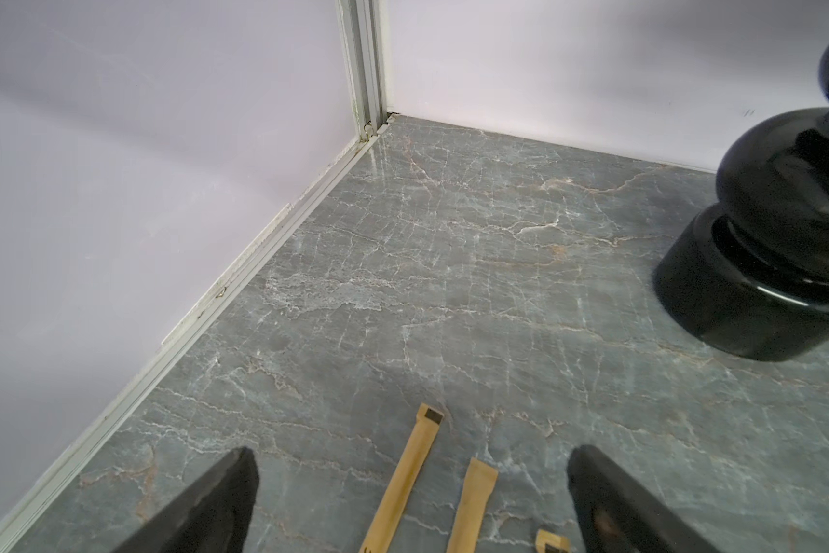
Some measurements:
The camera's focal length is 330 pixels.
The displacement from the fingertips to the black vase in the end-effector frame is 7.5 inches to the right, 0.4 inches up and 3.7 inches forward.
